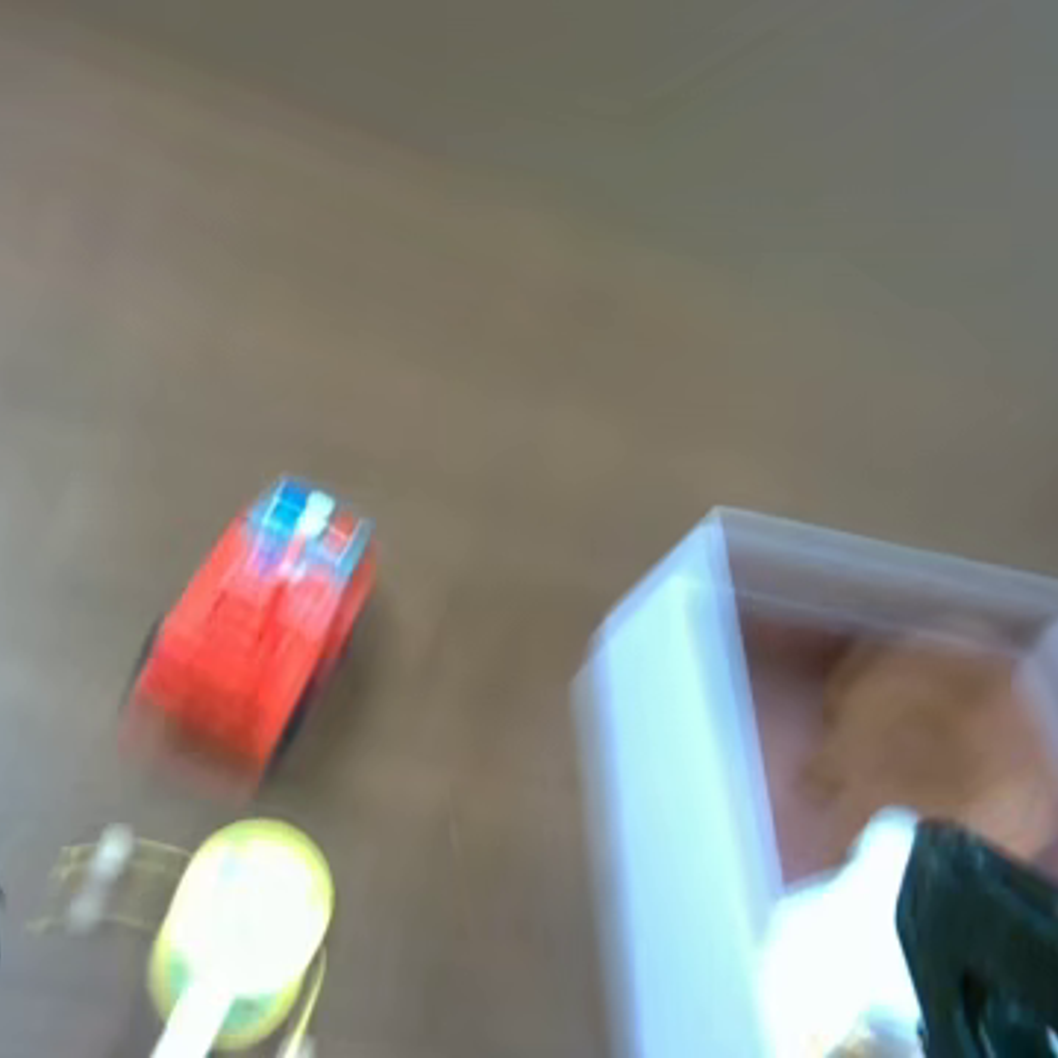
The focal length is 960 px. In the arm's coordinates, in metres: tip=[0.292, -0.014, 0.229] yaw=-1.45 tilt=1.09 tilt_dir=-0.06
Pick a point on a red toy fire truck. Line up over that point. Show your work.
Red toy fire truck: at (254, 630)
Where the gripper would land: below the picture
Gap right in the picture ≈ -0.004 m
Gap up in the picture ≈ 0.115 m
Picture right, in the arm's axes = (cos(yaw), sin(yaw)) = (cos(-1.45), sin(-1.45)) = (0.121, -0.993)
Picture up, in the arm's axes = (-sin(yaw), cos(yaw)) = (0.993, 0.121)
Move = gap right × picture right + gap up × picture up = -0.004 × (0.121, -0.993) + 0.115 × (0.993, 0.121) = (0.114, 0.018) m
Target = tip + move = (0.292, -0.014) + (0.114, 0.018) = (0.406, 0.004) m
Distance to move = √(0.114² + 0.018²) = 0.115 m
Lined up before moving (within 0.02 m)? 0.115 ≥ 0.02, so no
